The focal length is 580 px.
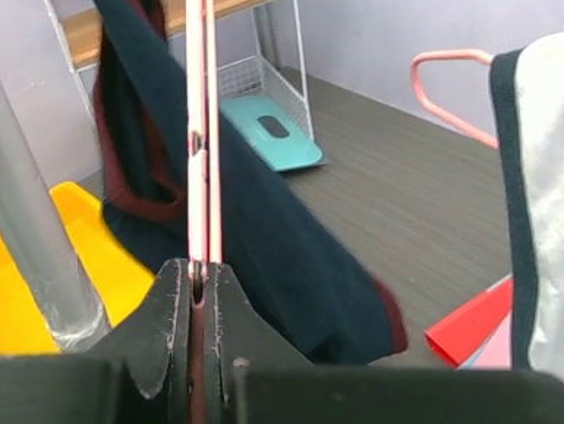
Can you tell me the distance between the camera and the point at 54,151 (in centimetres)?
88.9

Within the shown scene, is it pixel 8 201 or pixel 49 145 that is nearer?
pixel 8 201

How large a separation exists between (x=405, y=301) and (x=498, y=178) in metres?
0.24

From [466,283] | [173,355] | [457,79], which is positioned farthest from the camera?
[457,79]

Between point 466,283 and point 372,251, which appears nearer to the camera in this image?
point 466,283

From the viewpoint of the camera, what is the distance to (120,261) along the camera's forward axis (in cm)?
75.0

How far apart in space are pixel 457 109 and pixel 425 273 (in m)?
0.30

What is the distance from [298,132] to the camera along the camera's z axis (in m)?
0.89

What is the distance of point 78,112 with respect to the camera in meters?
0.89

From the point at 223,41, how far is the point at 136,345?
3.055 feet

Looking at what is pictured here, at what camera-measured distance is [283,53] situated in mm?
1080

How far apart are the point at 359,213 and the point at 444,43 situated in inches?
10.57

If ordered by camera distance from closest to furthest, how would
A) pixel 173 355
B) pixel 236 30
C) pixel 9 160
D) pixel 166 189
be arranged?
1. pixel 173 355
2. pixel 9 160
3. pixel 166 189
4. pixel 236 30

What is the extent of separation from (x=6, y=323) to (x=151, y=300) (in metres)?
0.67

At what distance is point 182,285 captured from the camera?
0.12 metres

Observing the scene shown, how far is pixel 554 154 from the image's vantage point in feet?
0.80

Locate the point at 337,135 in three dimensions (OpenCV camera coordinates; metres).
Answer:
(0.084, -0.119, 0.908)

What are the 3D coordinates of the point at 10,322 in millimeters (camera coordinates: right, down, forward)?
(-342, 139, 689)

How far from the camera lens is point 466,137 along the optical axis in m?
0.86

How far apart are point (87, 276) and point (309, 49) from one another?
900mm

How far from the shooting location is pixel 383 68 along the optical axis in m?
0.93

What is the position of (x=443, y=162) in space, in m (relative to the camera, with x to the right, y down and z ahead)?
(0.219, -0.069, 0.823)

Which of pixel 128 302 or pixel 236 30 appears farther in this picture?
pixel 236 30
